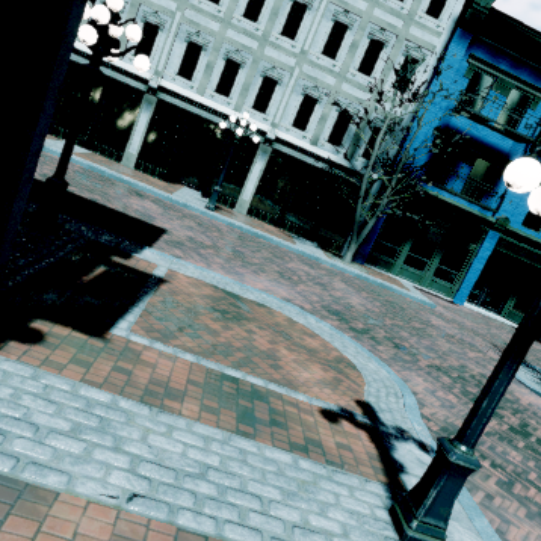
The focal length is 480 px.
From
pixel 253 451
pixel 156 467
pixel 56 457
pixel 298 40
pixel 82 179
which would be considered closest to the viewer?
pixel 56 457

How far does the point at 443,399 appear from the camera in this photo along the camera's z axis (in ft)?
27.2

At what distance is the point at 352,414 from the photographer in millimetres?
5844

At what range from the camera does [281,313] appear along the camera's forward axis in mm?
9215

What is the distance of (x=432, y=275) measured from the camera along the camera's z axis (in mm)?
21614

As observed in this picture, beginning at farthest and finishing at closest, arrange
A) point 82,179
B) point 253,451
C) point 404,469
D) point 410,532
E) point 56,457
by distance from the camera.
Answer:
point 82,179 > point 404,469 > point 253,451 > point 410,532 > point 56,457

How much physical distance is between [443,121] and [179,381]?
1858cm

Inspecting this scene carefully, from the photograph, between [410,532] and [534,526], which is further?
[534,526]

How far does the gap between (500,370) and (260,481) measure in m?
2.09

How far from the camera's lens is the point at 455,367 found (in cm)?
1079

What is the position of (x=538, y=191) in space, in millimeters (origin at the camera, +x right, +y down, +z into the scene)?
(2251, -661, 4056)

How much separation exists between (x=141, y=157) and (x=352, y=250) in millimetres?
9452

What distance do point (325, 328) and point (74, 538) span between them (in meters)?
6.97

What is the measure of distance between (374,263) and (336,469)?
17249 millimetres

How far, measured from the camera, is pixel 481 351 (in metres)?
13.9

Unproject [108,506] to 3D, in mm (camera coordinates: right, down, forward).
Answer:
(-1038, 1515, 3075)

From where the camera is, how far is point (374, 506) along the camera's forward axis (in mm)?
4200

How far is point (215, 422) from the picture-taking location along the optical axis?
4503mm

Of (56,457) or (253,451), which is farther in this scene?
(253,451)

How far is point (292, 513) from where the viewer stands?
3691 mm

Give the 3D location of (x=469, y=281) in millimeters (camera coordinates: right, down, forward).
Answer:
(8811, 523, 21386)

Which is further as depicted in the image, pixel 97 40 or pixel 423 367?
pixel 423 367

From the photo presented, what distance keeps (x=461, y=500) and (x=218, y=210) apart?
15.1m
